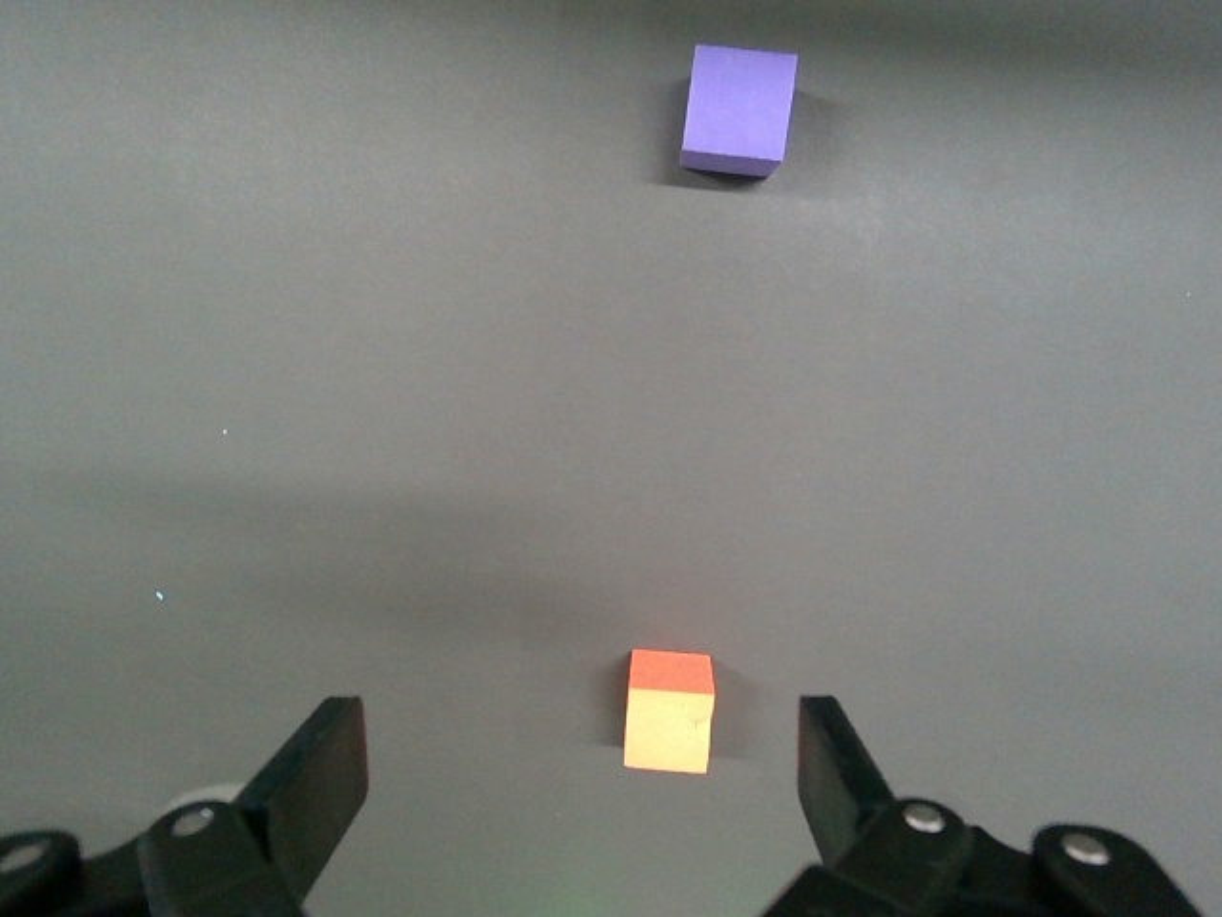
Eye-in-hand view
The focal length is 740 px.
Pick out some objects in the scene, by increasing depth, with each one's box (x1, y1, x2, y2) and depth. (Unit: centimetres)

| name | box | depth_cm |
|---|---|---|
| purple block | [680, 46, 798, 178] | 43.3 |
| orange and yellow block | [624, 650, 714, 774] | 51.4 |

